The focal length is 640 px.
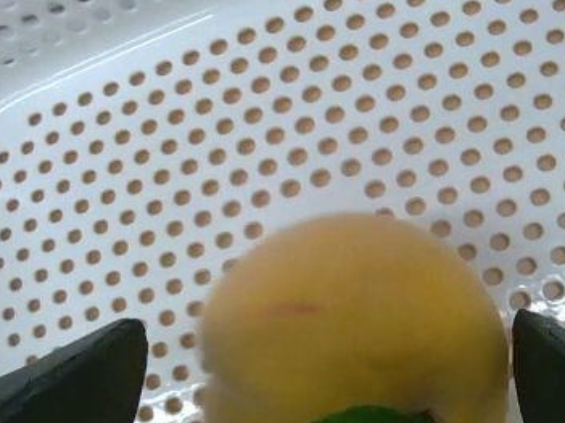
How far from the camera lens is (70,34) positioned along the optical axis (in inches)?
9.68

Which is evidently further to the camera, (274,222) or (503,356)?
(274,222)

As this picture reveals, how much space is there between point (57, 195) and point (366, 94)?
12.6 cm

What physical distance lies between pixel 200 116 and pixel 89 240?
0.064 meters

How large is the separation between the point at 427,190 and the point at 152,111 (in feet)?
0.365

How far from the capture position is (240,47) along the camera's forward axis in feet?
0.822

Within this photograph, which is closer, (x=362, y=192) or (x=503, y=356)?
(x=503, y=356)

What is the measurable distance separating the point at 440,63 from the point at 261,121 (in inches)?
2.73

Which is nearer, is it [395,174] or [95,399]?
[95,399]

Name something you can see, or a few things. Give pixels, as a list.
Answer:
- yellow-orange peach-like fruit (354, 359)

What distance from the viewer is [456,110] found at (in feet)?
0.738

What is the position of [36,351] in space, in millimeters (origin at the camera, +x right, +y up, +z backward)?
(-94, -54, -251)

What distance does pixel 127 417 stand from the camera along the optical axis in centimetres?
13.9

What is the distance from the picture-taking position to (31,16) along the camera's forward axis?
0.238m

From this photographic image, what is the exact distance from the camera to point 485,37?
0.744 ft

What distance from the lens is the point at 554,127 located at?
21.4 cm

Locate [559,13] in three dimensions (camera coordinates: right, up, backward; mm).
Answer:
(98, 71, -221)

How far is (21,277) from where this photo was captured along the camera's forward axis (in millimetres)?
260
